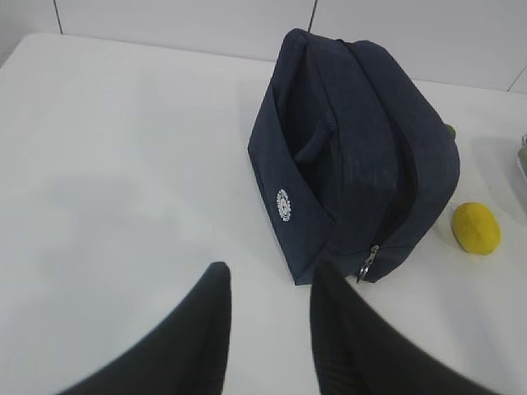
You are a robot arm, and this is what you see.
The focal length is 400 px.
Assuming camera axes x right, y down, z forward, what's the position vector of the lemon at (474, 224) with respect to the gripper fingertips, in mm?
(227, 9, 326)
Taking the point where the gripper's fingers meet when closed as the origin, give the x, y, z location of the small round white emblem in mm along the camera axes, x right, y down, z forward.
(15, -19, 275)
